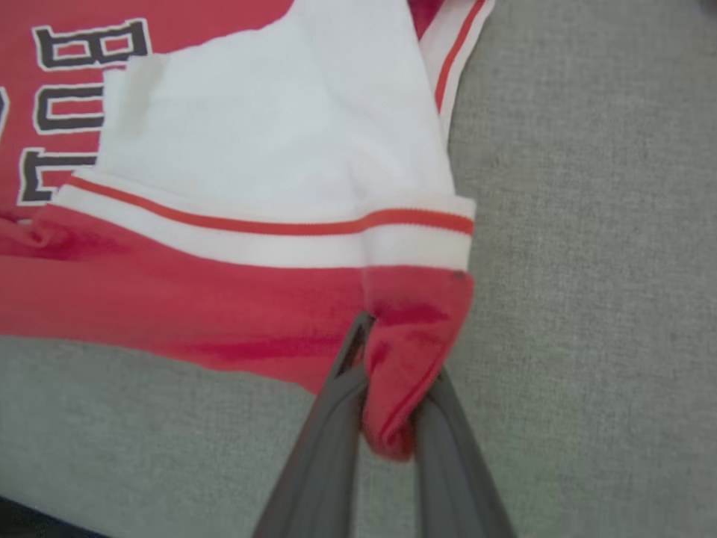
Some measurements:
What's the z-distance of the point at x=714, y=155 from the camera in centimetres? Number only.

12

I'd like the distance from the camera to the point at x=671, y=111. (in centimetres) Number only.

12

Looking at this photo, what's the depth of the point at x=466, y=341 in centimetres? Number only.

12

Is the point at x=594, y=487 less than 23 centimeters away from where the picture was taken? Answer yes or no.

Yes.

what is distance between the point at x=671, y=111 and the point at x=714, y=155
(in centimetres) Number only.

2

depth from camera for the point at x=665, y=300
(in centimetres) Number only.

11

